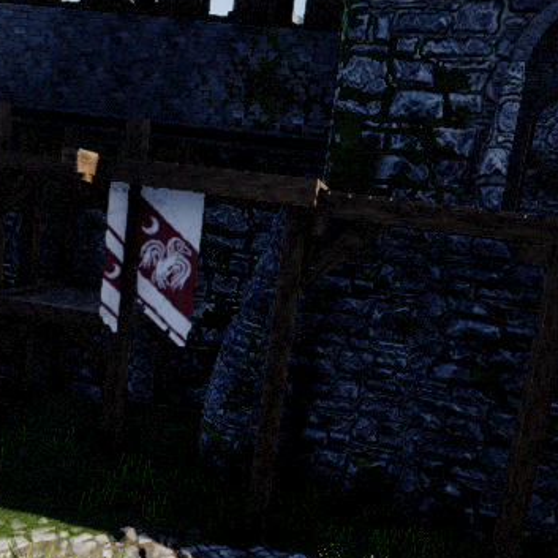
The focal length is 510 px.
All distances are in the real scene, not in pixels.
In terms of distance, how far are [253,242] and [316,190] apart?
19.8 feet

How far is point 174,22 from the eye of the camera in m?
12.8

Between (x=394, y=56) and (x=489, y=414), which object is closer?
(x=489, y=414)

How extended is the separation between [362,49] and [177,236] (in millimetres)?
5403

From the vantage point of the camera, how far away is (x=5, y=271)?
1461cm

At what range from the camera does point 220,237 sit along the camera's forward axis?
1373 centimetres

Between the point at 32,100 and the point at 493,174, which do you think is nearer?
the point at 493,174

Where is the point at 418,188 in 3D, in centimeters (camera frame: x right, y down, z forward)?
(282, -182, 1028)

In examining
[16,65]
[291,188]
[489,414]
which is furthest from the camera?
[16,65]

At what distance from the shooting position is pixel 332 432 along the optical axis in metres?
9.93

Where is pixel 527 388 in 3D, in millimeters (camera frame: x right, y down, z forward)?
(3746, 1649, 7589)

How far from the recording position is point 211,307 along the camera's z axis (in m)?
14.0

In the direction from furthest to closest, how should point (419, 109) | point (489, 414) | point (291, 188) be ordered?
point (419, 109) > point (489, 414) > point (291, 188)

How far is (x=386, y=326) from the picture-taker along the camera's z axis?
32.8 ft

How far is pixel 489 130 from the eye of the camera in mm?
9867

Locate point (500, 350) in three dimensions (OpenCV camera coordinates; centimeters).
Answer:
(421, 136, 957)

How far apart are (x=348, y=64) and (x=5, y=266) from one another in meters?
11.0

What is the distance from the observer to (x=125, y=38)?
42.6 feet

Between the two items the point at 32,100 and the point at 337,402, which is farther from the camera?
the point at 32,100

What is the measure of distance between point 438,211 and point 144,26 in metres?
9.55

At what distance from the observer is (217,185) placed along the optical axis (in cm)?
801

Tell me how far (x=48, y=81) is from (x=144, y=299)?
316 inches

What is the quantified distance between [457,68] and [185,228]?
6.15m
